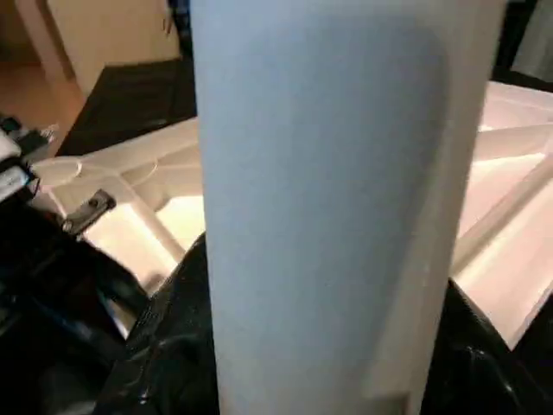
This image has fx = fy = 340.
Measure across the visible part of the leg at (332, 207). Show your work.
Actual span: about 4.2 cm
Opposite edges: (205, 207), (460, 207)
Span in pixels = 460 - 205 = 255 px
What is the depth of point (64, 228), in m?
0.232
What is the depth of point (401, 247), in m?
0.053
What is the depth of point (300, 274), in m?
0.054
